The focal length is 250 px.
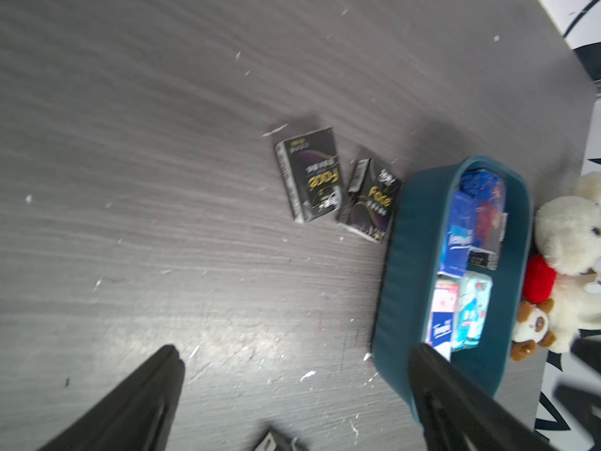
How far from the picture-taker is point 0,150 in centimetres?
12.7

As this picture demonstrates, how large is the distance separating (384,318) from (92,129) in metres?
0.281

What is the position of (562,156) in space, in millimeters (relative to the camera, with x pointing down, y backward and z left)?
(-122, -494, -494)

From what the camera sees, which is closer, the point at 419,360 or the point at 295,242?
the point at 419,360

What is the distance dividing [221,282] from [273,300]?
0.049 m

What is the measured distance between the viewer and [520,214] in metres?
0.296

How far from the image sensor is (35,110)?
0.132 m

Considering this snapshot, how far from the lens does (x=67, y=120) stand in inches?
5.46

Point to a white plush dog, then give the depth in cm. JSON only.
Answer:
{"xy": [579, 253], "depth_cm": 39.1}

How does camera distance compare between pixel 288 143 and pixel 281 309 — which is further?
pixel 281 309

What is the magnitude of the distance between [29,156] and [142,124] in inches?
2.37

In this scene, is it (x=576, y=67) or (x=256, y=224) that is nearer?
(x=256, y=224)

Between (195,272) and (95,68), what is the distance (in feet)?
0.441

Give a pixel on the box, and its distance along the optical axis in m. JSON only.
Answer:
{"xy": [411, 273], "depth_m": 0.239}

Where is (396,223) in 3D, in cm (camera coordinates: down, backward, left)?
(-0.3, -27.0, -10.0)

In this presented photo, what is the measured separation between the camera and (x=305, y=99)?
214 millimetres

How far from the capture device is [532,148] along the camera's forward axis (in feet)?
1.411

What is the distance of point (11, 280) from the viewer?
13.5 cm

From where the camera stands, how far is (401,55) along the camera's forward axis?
264 millimetres
